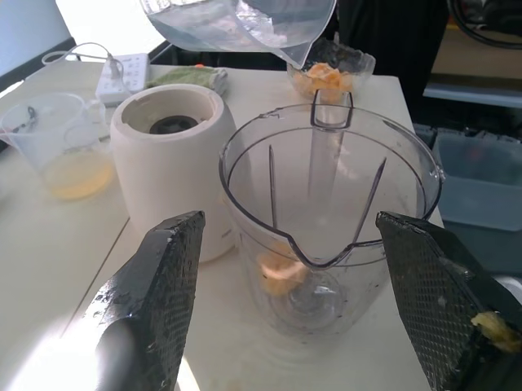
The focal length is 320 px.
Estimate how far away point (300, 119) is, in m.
0.24
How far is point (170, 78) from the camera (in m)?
0.62
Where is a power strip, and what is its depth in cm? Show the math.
Position in the image: (111, 93)
Edges: (99, 80), (147, 80)
Apparent span = 147 − 99 = 48 px
Real span ≈ 9.2 cm
Depth = focal length × real span ÷ apparent span = 320 × 9.2 ÷ 48 = 61.3 cm
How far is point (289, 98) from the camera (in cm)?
60.9
